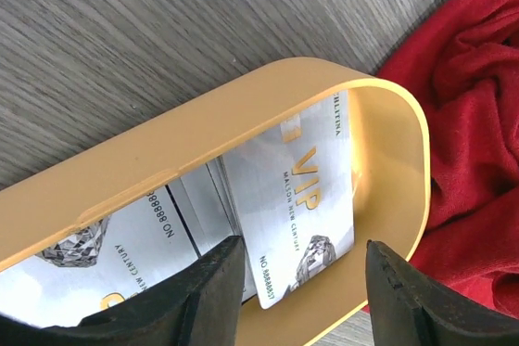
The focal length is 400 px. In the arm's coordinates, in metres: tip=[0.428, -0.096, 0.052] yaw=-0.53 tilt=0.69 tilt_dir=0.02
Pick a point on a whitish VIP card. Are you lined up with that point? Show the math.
Whitish VIP card: pixel (286, 170)
Where the gripper would land, going straight down: (288, 230)
Offset right in the image ≈ 0.000 m
Offset up in the image ≈ 0.026 m
Image right, in the arm's axes = (cos(yaw), sin(yaw)) = (cos(-0.53), sin(-0.53)) = (0.863, -0.506)
Image up, in the arm's axes = (-sin(yaw), cos(yaw)) = (0.506, 0.863)
Move = offset right · image right + offset up · image up = 0.000 · (0.863, -0.506) + 0.026 · (0.506, 0.863) = (0.013, 0.022) m
New position = tip + move = (0.428, -0.096) + (0.013, 0.022) = (0.441, -0.074) m
Length of the move = √(0.013² + 0.022²) = 0.026 m
Lined up (within 0.02 m)? 0.026 ≥ 0.02, so no
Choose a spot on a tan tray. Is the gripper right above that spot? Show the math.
Tan tray: pixel (6, 226)
Where the gripper would land, going straight down: (288, 230)
Offset right in the image ≈ -0.081 m
Offset up in the image ≈ 0.037 m
Image right, in the arm's axes = (cos(yaw), sin(yaw)) = (cos(-0.53), sin(-0.53)) = (0.863, -0.506)
Image up, in the arm's axes = (-sin(yaw), cos(yaw)) = (0.506, 0.863)
Move = offset right · image right + offset up · image up = -0.081 · (0.863, -0.506) + 0.037 · (0.506, 0.863) = (-0.051, 0.073) m
New position = tip + move = (0.428, -0.096) + (-0.051, 0.073) = (0.377, -0.023) m
Length of the move = √((-0.051)² + 0.073²) = 0.089 m
Lined up (within 0.02 m)? 0.089 ≥ 0.02, so no
